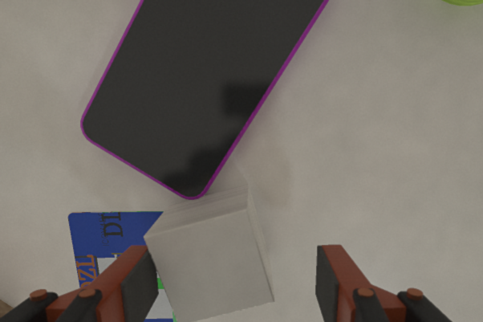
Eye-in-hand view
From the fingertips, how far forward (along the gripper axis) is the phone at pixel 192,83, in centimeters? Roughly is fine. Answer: 3 centimeters
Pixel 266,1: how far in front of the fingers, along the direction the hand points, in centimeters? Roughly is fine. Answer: 3 centimeters
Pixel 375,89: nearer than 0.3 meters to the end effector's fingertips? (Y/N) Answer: Y
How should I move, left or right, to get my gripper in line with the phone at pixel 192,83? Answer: left
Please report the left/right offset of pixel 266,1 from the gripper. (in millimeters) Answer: 13 millimeters right
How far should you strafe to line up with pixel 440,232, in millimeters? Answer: 112 millimeters right
